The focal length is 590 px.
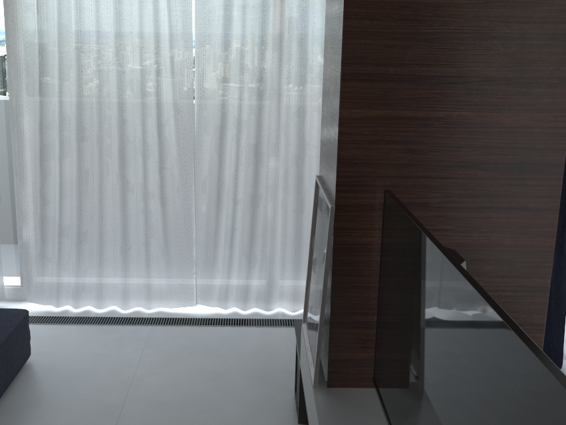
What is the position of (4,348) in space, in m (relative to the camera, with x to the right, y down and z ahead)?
(-1.38, 0.67, 2.94)

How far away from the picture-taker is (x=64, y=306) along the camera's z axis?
3.99 meters

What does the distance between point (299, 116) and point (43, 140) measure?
5.24 feet

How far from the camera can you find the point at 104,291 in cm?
390

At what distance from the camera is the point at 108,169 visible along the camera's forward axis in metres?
3.71

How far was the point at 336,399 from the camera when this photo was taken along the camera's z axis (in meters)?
2.20

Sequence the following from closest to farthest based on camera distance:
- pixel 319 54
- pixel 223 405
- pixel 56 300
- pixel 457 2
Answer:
1. pixel 457 2
2. pixel 223 405
3. pixel 319 54
4. pixel 56 300

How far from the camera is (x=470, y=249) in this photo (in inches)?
84.4

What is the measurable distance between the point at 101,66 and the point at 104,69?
0.03 m

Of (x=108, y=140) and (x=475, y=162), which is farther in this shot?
(x=108, y=140)

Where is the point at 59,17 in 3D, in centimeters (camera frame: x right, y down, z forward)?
(-135, -117, 340)

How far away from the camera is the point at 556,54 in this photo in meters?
1.96

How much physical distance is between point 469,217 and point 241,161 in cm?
190

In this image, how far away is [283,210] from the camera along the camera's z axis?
3.86 m

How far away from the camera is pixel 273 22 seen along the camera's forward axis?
11.5 ft

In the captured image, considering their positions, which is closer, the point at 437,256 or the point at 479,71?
the point at 437,256

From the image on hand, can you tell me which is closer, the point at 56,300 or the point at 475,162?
the point at 475,162

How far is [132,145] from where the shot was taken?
3676 mm

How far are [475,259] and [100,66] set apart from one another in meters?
2.49

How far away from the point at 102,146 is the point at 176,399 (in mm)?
1593

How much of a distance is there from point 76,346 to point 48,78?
1622 millimetres

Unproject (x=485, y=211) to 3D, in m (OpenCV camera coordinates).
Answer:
(0.71, -0.01, 2.11)

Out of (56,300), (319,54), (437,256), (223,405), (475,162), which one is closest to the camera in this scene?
(437,256)
